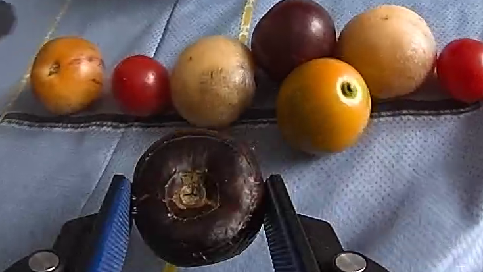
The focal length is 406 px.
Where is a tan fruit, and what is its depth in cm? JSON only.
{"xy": [212, 82], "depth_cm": 17.1}
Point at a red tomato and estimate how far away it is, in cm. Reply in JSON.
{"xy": [139, 86], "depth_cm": 19.2}
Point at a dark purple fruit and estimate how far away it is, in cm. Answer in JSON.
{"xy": [197, 197], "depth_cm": 11.5}
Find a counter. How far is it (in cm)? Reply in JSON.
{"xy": [459, 227], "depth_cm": 11.5}
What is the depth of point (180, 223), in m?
0.110
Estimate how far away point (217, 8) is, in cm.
24.4
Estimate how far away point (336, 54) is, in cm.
16.8
